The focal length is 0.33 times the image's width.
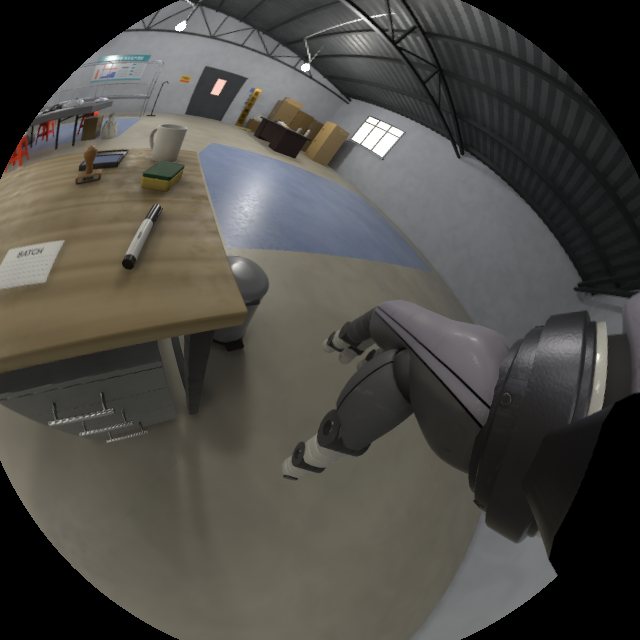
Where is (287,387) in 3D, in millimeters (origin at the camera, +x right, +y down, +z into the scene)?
(-166, 344, 1029)

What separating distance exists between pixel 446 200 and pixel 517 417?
23.786 ft

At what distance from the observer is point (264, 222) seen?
6.002ft

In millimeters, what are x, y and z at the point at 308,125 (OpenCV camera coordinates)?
(-493, -8330, 6291)

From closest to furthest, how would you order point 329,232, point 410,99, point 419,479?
point 419,479 < point 329,232 < point 410,99

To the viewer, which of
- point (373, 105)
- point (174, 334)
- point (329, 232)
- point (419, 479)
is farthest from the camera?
point (373, 105)

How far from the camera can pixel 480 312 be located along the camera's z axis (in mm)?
4885

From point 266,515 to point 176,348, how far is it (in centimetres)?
77.0

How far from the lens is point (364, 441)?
0.079 meters

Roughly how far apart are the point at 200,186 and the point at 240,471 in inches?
37.92

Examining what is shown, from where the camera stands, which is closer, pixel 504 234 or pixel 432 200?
pixel 504 234

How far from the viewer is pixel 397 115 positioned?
496.2 cm

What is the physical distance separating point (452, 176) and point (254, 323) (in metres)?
7.186

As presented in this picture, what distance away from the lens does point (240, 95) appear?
14.348 ft

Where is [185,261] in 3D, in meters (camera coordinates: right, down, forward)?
(-0.170, -0.074, 0.222)

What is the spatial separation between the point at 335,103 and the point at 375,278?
10.514 m

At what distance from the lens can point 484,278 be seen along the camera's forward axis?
465.1 cm

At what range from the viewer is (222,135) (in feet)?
11.362

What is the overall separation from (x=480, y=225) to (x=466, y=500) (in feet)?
20.980

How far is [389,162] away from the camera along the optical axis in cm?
587.2

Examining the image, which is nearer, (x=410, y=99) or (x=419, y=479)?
(x=419, y=479)

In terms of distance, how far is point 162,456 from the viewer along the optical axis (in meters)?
0.523

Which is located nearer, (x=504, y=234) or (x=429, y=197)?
(x=504, y=234)
